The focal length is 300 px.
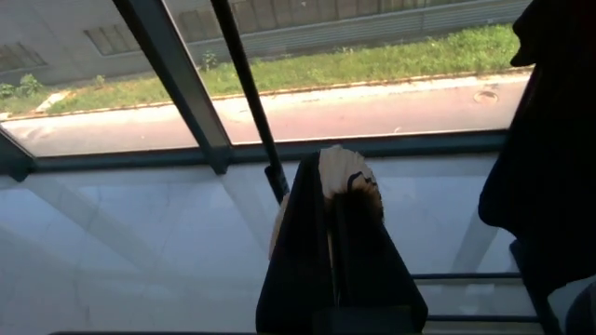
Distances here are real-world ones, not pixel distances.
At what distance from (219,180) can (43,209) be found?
0.807 meters

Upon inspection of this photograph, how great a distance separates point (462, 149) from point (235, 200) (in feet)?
2.855

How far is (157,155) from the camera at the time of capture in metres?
1.350

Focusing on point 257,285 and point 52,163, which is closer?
point 257,285

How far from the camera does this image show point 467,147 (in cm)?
111.0

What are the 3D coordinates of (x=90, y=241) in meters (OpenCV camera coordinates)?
(-0.797, 0.293, 1.186)

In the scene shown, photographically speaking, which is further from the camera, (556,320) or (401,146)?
(401,146)

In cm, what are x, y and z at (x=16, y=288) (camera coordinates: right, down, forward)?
(-101.3, 44.6, 111.3)

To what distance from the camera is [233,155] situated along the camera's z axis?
1289 millimetres

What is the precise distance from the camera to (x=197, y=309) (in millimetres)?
962

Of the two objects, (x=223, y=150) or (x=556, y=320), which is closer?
(x=556, y=320)

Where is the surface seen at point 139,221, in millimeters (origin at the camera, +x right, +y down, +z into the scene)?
(-617, 219, 1204)

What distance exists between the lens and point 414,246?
968 millimetres

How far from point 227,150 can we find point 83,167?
0.736 m

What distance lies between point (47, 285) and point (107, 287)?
24.8cm

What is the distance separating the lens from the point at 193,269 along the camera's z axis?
104.4 centimetres

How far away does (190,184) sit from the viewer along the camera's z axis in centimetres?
127.7

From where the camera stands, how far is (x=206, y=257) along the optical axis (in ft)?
3.493

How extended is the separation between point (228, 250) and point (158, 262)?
0.256 metres

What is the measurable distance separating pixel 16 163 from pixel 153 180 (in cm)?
71.8

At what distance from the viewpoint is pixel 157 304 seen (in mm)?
989
